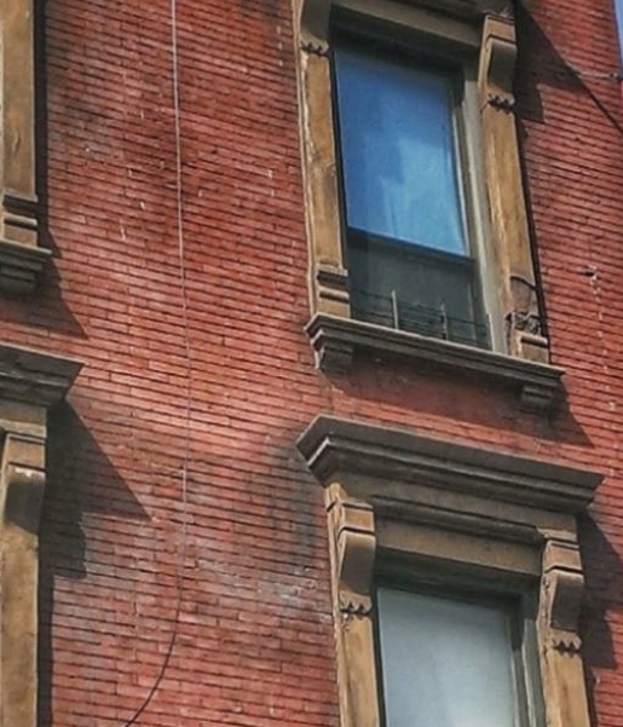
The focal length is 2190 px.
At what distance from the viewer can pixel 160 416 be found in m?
13.0

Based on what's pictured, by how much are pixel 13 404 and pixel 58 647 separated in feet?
4.60

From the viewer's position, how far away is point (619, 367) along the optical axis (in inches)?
591

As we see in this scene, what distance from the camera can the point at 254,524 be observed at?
13.0m

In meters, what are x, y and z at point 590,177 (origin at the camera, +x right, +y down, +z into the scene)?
(1.99, -1.33, 15.77)

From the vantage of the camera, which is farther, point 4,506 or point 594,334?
point 594,334

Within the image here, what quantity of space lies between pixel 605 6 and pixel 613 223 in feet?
6.47

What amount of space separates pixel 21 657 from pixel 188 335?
8.39 feet

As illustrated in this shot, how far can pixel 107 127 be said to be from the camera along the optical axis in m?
13.9

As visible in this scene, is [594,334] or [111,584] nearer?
[111,584]

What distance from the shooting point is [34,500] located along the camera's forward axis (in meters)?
12.1

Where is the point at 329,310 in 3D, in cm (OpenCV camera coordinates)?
(11, -33, 1383)

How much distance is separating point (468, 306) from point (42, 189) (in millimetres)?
3151

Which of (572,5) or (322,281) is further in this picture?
(572,5)

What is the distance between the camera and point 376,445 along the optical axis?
43.6 feet

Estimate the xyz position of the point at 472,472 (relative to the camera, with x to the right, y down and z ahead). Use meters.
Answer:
(0.98, 0.67, 13.54)

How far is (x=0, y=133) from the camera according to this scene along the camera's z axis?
1332 cm

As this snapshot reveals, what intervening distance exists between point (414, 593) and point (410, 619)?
181 millimetres

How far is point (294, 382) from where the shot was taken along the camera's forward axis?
1358cm

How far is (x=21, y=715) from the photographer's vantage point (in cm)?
1155

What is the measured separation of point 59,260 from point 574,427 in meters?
3.65
